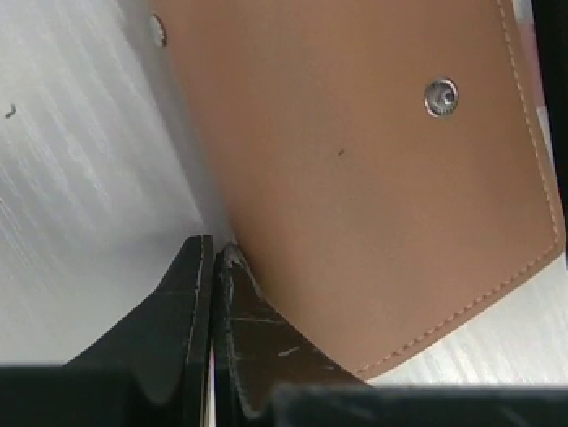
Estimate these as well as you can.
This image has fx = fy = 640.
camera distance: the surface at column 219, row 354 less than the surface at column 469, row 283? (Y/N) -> Y
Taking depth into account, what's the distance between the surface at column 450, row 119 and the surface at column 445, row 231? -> 25 mm
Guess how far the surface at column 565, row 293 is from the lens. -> 187 mm
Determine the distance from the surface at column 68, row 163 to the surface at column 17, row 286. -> 31 mm
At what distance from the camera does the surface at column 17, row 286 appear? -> 139 mm
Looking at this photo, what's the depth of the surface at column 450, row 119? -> 145 mm
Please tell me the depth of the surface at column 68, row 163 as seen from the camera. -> 136 mm
